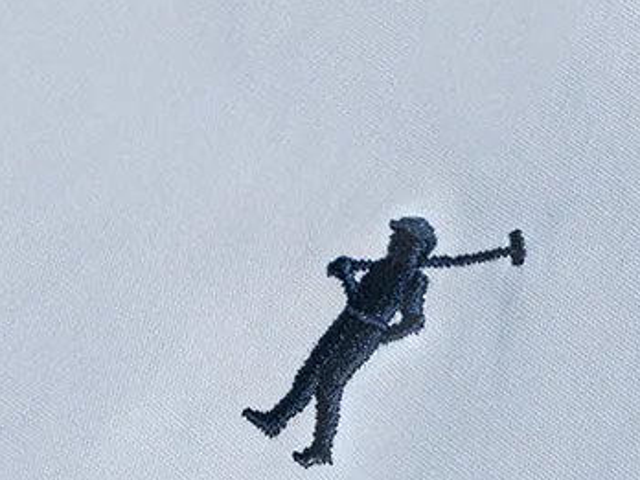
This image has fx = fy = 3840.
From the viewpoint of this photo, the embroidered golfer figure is 32 cm away.
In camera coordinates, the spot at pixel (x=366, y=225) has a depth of 32 cm.
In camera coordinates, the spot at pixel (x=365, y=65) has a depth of 32 cm.
